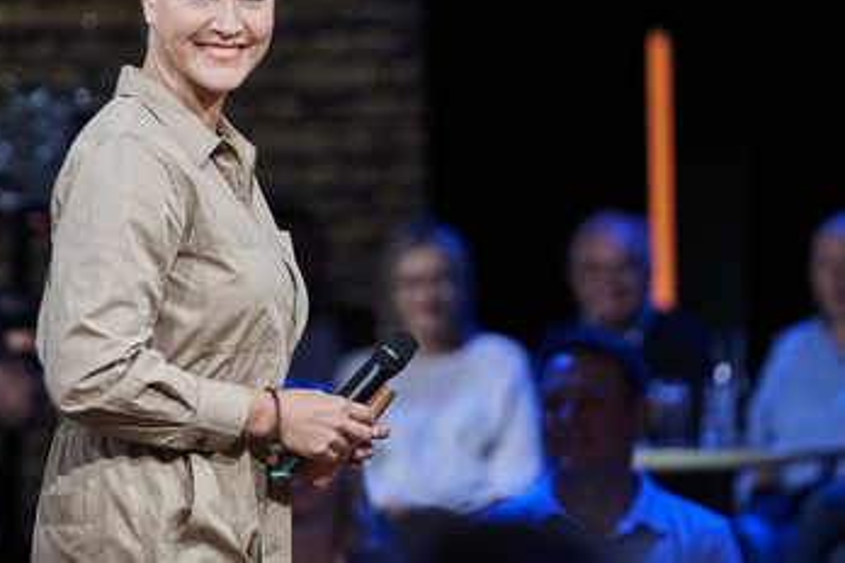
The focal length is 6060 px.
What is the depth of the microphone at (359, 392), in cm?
695.0
